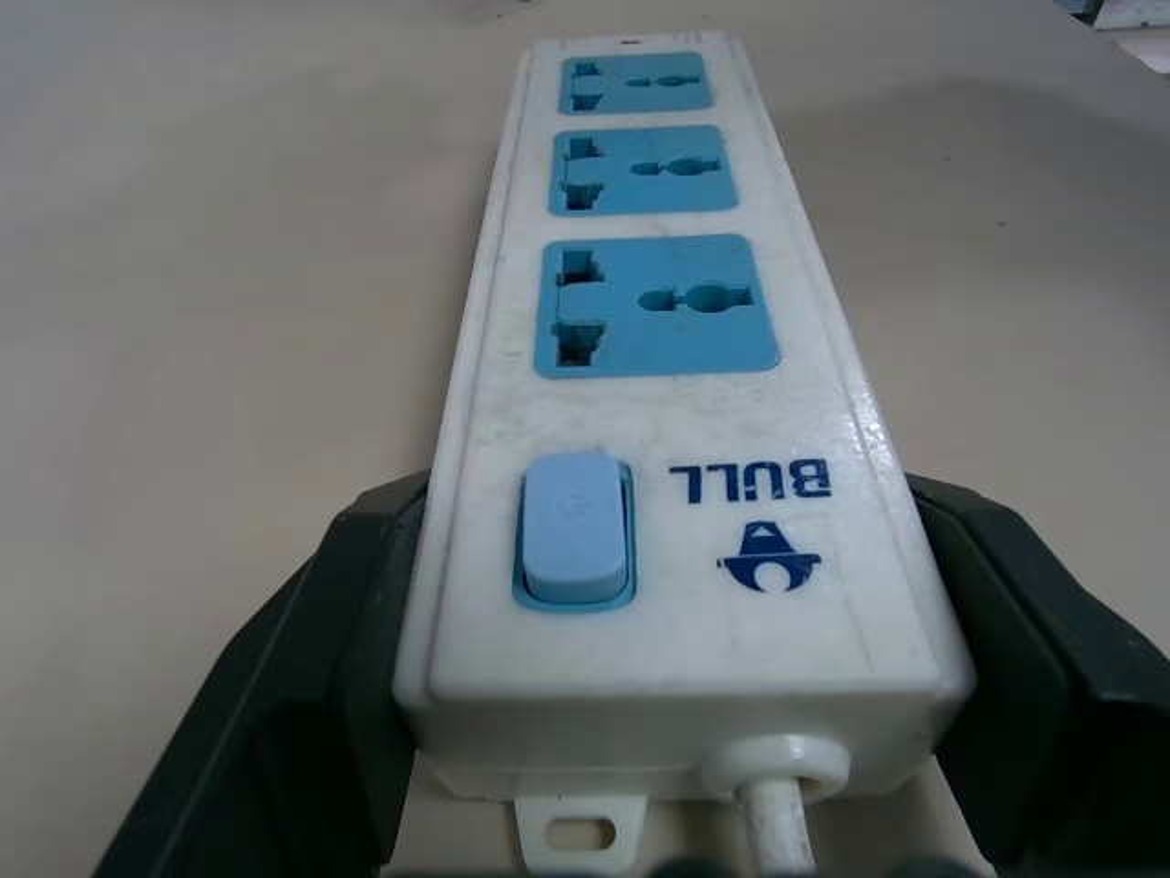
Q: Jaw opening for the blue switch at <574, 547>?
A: 1.1 centimetres.
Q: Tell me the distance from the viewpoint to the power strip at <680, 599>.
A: 7.2 centimetres.
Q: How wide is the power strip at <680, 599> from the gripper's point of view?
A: 5.6 centimetres.
